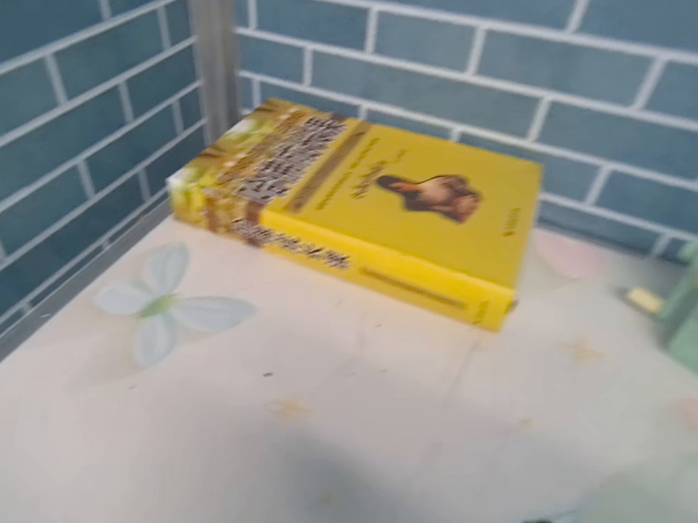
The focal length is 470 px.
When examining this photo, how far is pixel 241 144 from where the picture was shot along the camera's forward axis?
406 millimetres

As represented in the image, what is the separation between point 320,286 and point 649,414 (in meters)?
0.213

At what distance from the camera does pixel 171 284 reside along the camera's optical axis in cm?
33.4

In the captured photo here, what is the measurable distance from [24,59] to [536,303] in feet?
1.316

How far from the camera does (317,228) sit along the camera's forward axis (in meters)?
0.334

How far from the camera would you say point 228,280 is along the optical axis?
0.341 metres

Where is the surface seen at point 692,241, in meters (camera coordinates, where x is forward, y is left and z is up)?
(0.404, -0.267, 0.015)

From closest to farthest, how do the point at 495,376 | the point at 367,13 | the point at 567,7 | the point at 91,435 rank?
1. the point at 91,435
2. the point at 495,376
3. the point at 567,7
4. the point at 367,13

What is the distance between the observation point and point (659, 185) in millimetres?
388

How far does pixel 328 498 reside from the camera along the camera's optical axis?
0.244m

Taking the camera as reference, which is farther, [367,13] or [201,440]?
[367,13]

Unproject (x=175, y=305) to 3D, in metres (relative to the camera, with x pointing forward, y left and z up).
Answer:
(0.319, 0.123, -0.029)

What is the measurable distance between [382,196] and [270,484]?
21.0cm

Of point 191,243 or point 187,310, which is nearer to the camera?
point 187,310

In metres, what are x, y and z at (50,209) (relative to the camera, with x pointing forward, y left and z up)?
(0.364, 0.249, 0.040)

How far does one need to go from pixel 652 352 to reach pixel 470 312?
0.399 ft

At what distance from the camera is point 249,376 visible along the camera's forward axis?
28.6 cm

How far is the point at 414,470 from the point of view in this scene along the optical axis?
0.848ft

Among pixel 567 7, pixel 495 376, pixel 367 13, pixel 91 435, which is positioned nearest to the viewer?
pixel 91 435

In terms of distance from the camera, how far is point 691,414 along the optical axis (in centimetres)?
30.4

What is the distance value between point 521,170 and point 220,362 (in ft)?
0.915

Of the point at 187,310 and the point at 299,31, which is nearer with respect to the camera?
the point at 187,310

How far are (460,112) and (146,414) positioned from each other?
32.3cm
